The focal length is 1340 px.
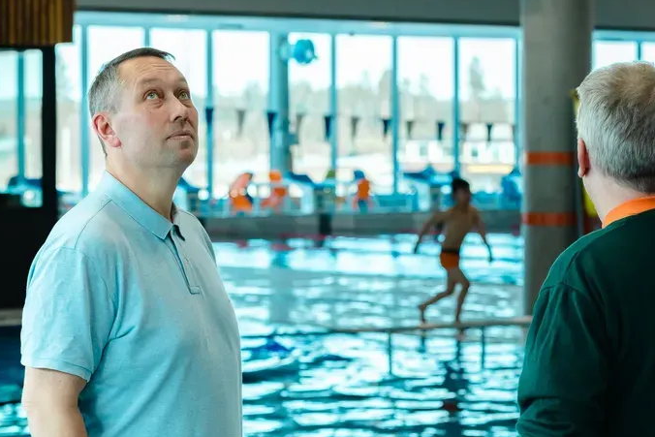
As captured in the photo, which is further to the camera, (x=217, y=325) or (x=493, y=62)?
(x=493, y=62)

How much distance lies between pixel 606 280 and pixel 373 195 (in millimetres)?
26653

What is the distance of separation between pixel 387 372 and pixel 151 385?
290 inches

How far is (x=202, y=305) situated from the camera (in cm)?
243

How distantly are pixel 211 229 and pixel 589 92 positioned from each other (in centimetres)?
2297

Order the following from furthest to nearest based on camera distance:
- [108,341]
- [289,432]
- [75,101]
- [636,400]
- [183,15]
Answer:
1. [75,101]
2. [183,15]
3. [289,432]
4. [108,341]
5. [636,400]

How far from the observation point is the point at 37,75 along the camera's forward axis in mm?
12986

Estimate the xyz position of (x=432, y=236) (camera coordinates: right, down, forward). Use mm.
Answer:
(1942, 341, 24880)

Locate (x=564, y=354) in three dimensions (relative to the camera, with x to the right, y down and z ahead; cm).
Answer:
(33, 19, 189)

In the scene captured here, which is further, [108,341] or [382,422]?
[382,422]

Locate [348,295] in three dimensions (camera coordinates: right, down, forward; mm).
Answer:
(226, 835, 14606)

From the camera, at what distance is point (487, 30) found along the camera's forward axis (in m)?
26.1

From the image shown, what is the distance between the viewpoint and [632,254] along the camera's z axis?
1.95m

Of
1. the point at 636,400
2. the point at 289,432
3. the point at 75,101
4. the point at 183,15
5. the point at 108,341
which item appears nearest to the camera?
the point at 636,400

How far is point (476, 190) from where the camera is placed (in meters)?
29.9

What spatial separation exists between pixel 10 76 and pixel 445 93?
59.0 ft

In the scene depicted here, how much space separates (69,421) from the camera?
2216mm

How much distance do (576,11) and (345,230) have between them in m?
15.3

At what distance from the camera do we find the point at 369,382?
9203 mm

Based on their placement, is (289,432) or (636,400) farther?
(289,432)

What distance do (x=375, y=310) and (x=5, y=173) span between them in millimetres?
3887

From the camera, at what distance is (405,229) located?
26942 millimetres

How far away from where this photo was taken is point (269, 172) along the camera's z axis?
27588 mm
